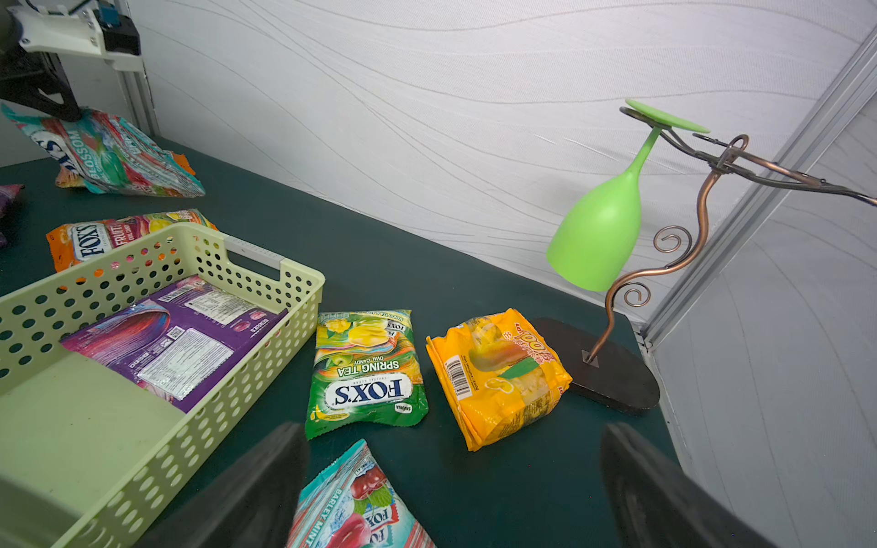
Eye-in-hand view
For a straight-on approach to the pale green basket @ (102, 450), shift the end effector 0.302 m to the left and 0.163 m down.
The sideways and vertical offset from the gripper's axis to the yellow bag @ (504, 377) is 0.066 m to the right and 0.196 m down.
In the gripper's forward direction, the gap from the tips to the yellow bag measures 0.223 m.
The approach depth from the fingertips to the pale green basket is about 0.108 m.
